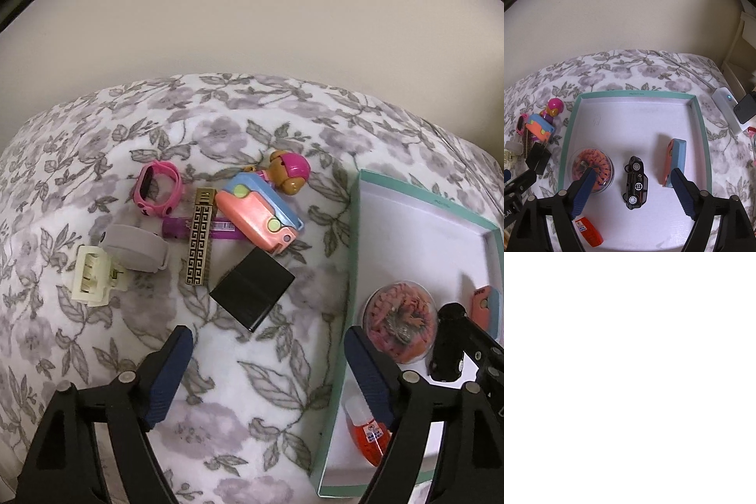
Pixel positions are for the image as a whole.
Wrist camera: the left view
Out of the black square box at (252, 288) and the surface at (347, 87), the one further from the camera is the surface at (347, 87).
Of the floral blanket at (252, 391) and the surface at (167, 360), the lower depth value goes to the surface at (167, 360).
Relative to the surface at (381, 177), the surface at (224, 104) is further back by 3.4 inches.
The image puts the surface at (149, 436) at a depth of 5.7 inches.
